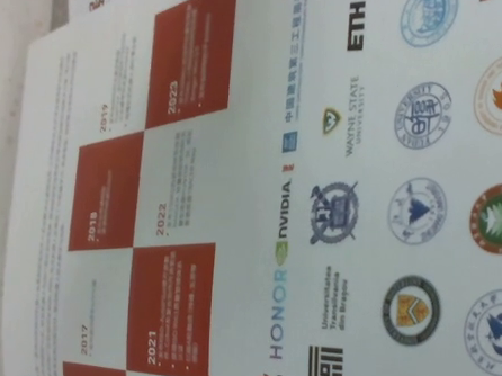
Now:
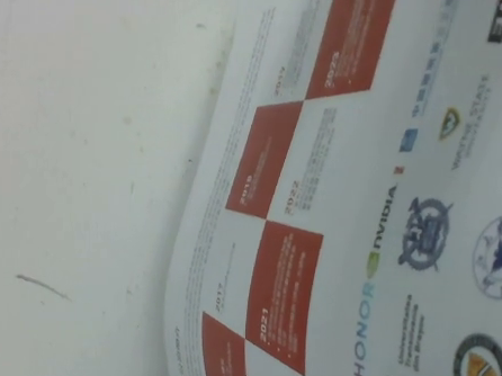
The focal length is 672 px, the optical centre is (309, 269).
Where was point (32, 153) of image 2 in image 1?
out of view
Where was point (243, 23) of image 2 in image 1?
[29, 69]
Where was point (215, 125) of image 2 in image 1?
[15, 175]
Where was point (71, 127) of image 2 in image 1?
out of view
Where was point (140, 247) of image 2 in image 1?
out of view
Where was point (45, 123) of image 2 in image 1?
out of view
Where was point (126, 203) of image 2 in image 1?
out of view
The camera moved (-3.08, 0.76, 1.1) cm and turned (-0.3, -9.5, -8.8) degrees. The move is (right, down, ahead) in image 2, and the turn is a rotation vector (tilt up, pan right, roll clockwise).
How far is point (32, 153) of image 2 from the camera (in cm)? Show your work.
Same point in image 1: out of view, so can't triangulate
Depth ~ 31.5 cm
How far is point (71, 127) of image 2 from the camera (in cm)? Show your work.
Same point in image 1: out of view, so can't triangulate
Depth ~ 32.2 cm
